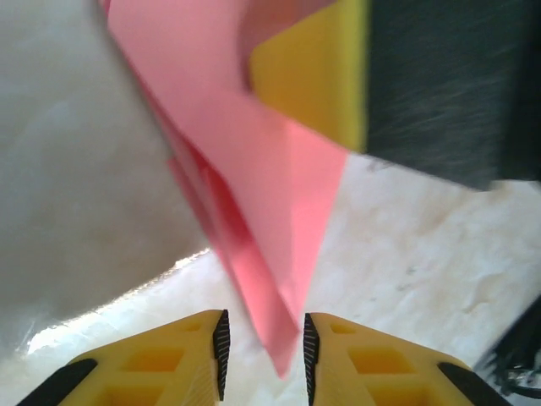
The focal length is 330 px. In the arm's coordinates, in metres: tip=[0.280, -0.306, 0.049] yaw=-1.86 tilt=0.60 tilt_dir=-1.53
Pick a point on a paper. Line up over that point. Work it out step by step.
Paper: at (258, 175)
Spot straight below the gripper: (219, 281)
Gap right in the picture ≈ 0.015 m
Gap up in the picture ≈ 0.038 m
Picture right, in the arm's axes = (cos(yaw), sin(yaw)) = (cos(-1.86), sin(-1.86)) = (-0.285, -0.958)
Picture up, in the arm's axes = (-sin(yaw), cos(yaw)) = (0.958, -0.285)
Move = gap right × picture right + gap up × picture up = 0.015 × (-0.285, -0.958) + 0.038 × (0.958, -0.285) = (0.032, -0.025) m
New position = tip + move = (0.280, -0.306) + (0.032, -0.025) = (0.312, -0.331) m
Length of the move = √(0.032² + (-0.025)²) = 0.041 m
Lined up before the move (within 0.02 m)? 0.041 ≥ 0.02, so no
